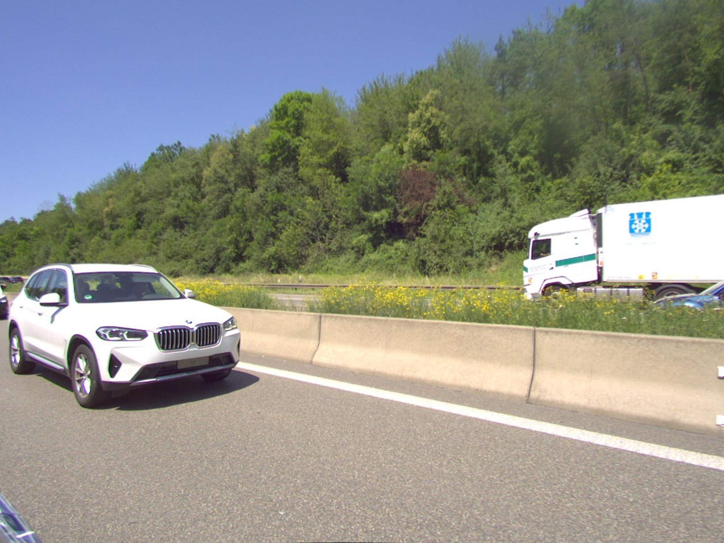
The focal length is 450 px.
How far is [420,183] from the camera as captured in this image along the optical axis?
1633 inches

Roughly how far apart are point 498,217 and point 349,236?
47.1 ft

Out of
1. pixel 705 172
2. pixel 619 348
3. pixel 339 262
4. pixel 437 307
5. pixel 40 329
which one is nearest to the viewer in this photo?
pixel 619 348

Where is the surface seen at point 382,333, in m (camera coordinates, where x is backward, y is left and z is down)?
(-6.65, -0.29, 0.89)

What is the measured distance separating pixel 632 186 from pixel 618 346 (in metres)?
32.5

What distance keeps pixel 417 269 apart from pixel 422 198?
674 centimetres

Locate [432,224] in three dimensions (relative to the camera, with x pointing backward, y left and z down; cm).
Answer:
(-3925, -608, -399)

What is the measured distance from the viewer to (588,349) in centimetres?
490

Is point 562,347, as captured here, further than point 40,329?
No

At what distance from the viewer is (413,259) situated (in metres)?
39.5

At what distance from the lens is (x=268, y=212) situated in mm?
52247

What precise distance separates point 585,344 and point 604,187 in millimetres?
30179

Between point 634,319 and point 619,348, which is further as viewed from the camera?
point 634,319

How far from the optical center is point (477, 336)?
568cm

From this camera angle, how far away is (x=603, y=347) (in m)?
4.83

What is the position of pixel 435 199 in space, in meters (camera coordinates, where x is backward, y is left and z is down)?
(-38.55, -6.23, -5.91)

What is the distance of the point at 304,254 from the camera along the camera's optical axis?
4750 cm

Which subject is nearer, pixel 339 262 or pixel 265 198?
pixel 339 262

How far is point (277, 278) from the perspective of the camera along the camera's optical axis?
149ft

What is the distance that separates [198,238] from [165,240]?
11.4 meters

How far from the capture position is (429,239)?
38302 millimetres

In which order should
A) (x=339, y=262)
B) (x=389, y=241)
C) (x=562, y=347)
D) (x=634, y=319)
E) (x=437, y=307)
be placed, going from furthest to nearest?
(x=339, y=262) > (x=389, y=241) > (x=437, y=307) > (x=634, y=319) > (x=562, y=347)

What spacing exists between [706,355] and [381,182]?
127 ft
